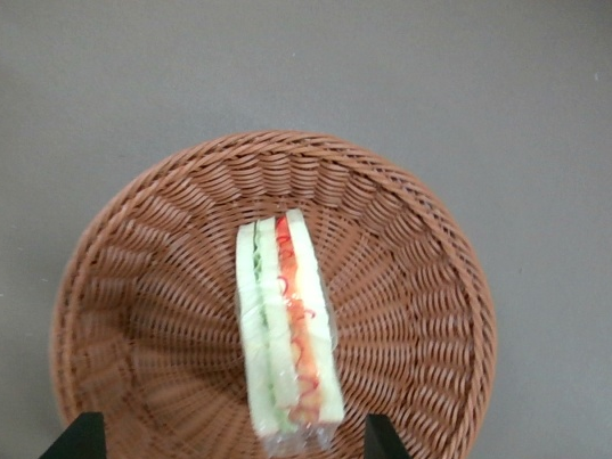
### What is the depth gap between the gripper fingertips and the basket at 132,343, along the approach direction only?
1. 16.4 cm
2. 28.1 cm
1

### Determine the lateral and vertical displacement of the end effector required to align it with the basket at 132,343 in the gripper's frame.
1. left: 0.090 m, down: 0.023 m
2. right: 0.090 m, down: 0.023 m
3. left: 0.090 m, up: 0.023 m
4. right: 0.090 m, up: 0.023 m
1

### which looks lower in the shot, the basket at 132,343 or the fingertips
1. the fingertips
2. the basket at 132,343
1

